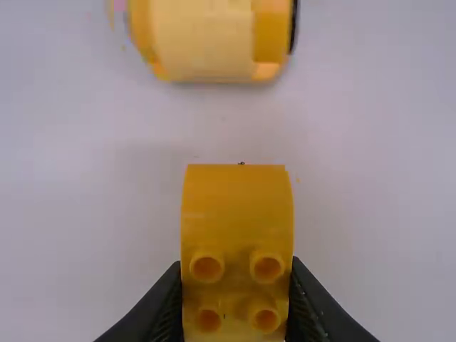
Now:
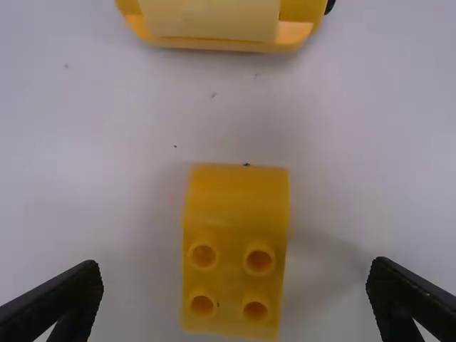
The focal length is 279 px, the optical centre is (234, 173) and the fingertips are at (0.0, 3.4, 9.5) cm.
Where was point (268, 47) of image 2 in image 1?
[250, 80]
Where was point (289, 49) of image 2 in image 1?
[267, 82]
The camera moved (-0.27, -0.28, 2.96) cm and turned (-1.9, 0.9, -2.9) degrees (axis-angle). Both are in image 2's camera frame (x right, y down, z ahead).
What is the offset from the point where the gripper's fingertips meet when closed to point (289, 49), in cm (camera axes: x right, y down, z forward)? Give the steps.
Match in image 1: (267, 82)
Lens distortion: small
Without the rotation = (267, 82) rotated by (1.9, -0.9, 2.9) degrees = (268, 74)
Parallax in y = 74 - 49 = 25 px
Pixels from centre = 74 - 173 = -99 px
Depth = (focal length · move down - pixels from centre · move ahead) / parallax = (279 · (-0.28) - (-99) · 2.96) / 25 = (-78.12 - (-293.04)) / 25 = 214.92 / 25 = 8.6 cm
Right of the camera = (x - centre x) · depth / focal length = (289 - 234) · 8.6 / 279 = 1.7 cm
Down from the camera = (y - centre y) · depth / focal length = (49 - 173) · 8.6 / 279 = -3.8 cm
Offset = (right, down, depth) - fingertips = (1.7, -3.8, 8.6) - (0.0, 3.4, 9.5) = (1.7, -7.2, -0.9) cm
Between the fingers? no
